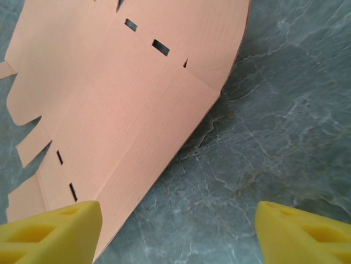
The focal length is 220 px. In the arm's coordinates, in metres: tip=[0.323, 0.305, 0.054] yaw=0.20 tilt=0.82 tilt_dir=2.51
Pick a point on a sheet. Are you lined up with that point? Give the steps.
Sheet: pixel (121, 99)
Going straight down, the gripper lands at: (216, 197)
Offset right in the picture ≈ -0.081 m
Offset up in the picture ≈ 0.069 m
Picture right, in the arm's axes = (cos(yaw), sin(yaw)) = (cos(0.20), sin(0.20)) = (0.980, 0.199)
Picture up, in the arm's axes = (-sin(yaw), cos(yaw)) = (-0.199, 0.980)
Move = offset right * picture right + offset up * picture up = -0.081 * (0.980, 0.199) + 0.069 * (-0.199, 0.980) = (-0.093, 0.052) m
Goal = tip + move = (0.323, 0.305) + (-0.093, 0.052) = (0.230, 0.357) m
Distance to move = sqrt((-0.093)^2 + 0.052^2) = 0.107 m
Lined up (within 0.02 m)? 0.107 >= 0.02, so no
